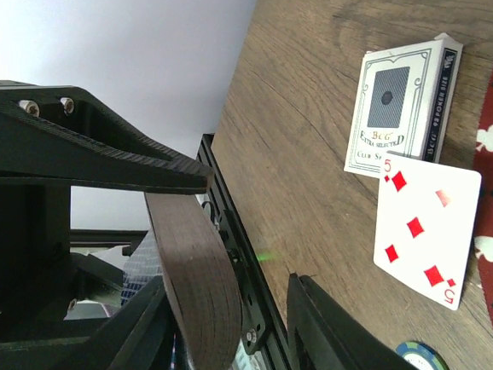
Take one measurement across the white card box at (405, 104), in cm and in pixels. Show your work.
Actual span ≈ 6.4 cm
Endpoints: (357, 96), (448, 112)
Span in the image = √((448 − 357)² + (112 − 96)²) = 92 px
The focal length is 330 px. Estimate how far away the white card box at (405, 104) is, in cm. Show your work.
Distance from the camera = focal length × actual span / span in the image = 330 × 6.4 / 92 = 23.0 cm
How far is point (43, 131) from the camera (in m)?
0.095
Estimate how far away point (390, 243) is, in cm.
22.9
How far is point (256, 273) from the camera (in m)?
0.419
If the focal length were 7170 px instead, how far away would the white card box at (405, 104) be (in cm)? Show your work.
Distance from the camera = focal length × actual span / span in the image = 7170 × 6.4 / 92 = 498.8 cm
